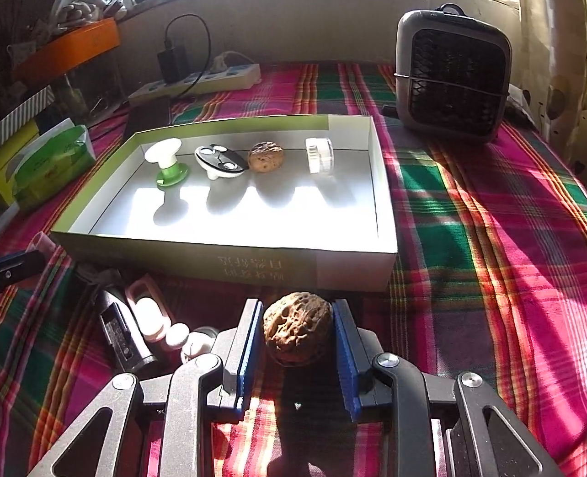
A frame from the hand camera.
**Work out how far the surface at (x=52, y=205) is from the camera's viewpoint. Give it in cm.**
25.6

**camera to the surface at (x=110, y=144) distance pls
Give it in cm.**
33.5

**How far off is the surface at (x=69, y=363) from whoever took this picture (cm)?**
12.9

